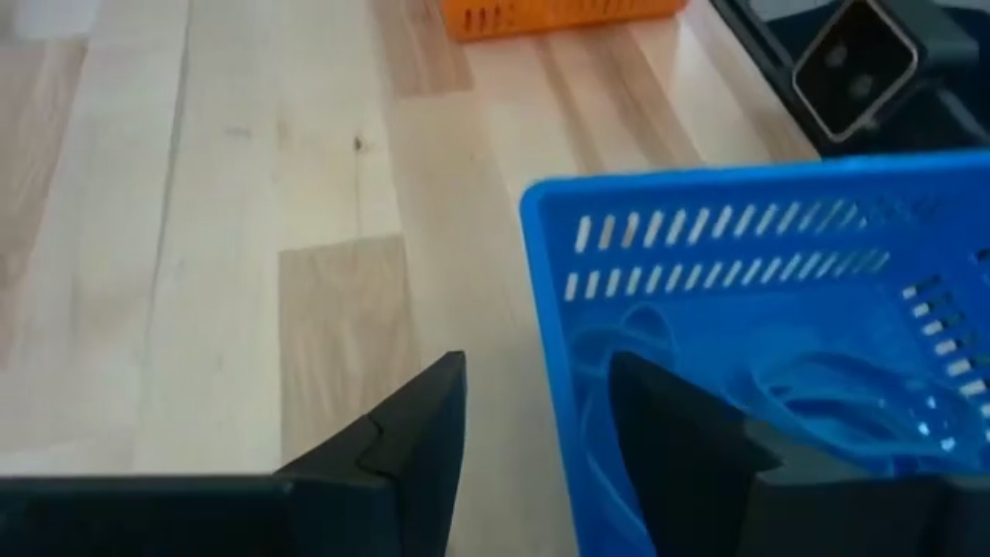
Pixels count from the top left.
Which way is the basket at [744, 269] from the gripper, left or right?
right

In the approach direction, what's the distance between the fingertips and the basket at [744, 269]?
6 centimetres

